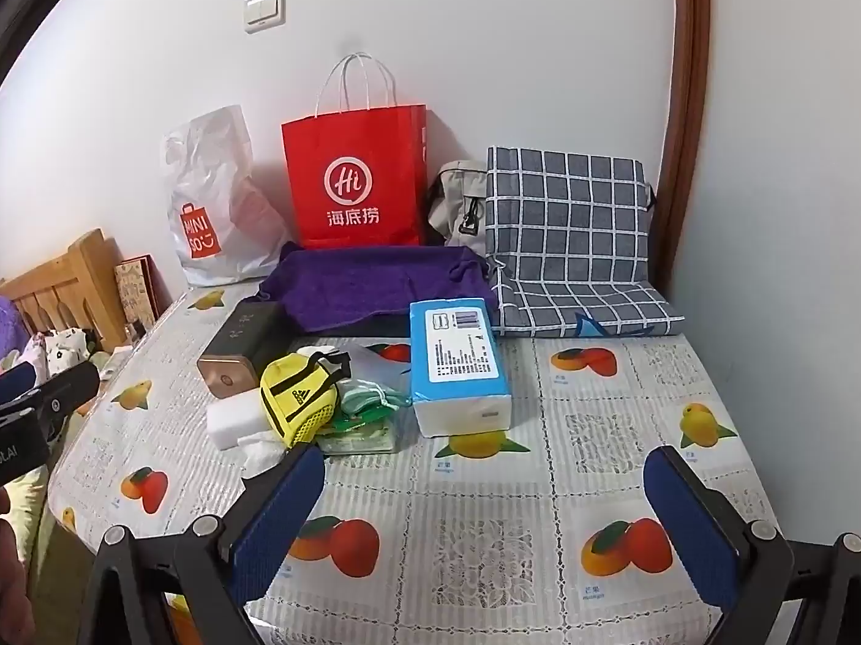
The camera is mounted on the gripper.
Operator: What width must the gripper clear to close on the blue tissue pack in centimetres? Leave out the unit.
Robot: 9
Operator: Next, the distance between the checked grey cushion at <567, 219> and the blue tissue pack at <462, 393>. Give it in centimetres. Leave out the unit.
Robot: 35
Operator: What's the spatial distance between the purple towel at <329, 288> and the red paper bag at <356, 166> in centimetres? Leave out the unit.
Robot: 20
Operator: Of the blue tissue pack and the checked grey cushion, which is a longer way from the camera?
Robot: checked grey cushion
